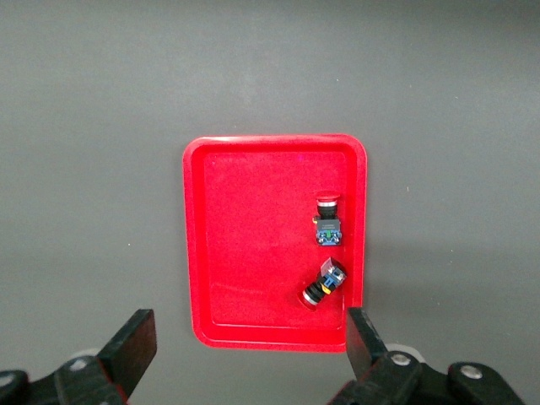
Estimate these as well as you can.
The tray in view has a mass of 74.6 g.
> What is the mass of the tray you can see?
The tray has a mass of 74.6 g.
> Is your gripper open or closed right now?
Your gripper is open, with its two fingers spread apart.
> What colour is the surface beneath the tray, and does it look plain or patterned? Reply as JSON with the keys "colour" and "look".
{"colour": "grey", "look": "plain"}
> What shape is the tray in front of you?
The tray is a rectangle with rounded corners.
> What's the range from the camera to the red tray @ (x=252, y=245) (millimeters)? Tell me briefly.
Somewhere near 519 mm.
